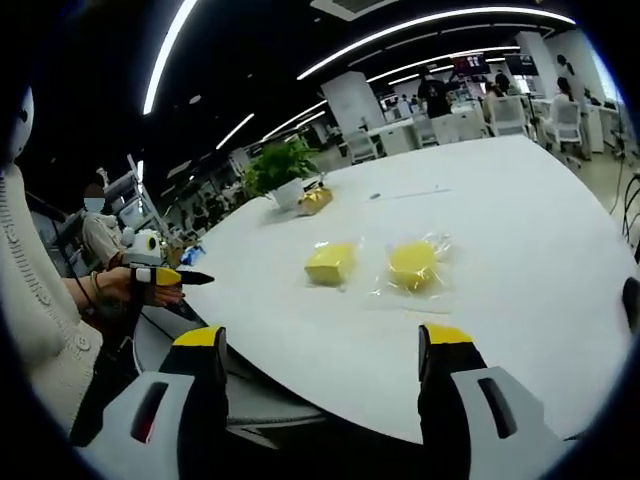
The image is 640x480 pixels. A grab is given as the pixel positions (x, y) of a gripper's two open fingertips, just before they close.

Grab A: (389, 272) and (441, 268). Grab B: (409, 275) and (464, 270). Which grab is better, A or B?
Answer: A

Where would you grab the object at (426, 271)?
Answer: [[389, 276], [441, 262]]

